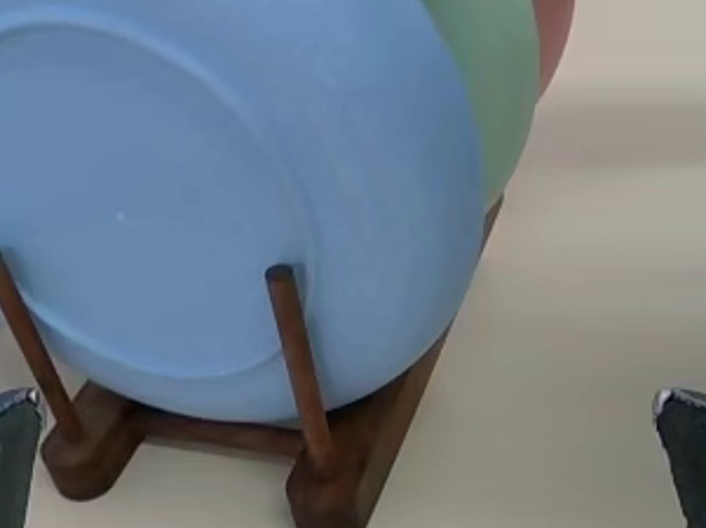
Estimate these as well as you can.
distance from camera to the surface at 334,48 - 0.22 meters
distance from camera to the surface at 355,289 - 0.25 meters
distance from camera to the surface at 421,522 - 0.27 meters
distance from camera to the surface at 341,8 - 0.21 meters
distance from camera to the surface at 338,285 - 0.25 meters
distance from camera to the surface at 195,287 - 0.26 meters
